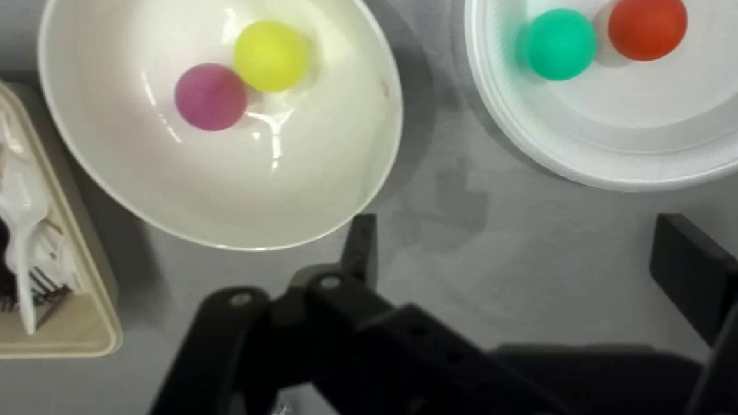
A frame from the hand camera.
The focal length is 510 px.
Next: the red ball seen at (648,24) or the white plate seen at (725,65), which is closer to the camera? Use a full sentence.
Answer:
Between the red ball seen at (648,24) and the white plate seen at (725,65), the lens is nearest to the red ball.
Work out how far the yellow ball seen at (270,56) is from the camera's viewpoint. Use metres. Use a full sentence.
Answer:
Measured from the camera, the yellow ball seen at (270,56) is 0.273 m away.
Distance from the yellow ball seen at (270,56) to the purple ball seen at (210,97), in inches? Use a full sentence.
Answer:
From the purple ball seen at (210,97) to the yellow ball seen at (270,56) it is 2.0 in.
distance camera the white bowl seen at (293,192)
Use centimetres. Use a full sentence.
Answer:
The depth of the white bowl seen at (293,192) is 32.1 cm.
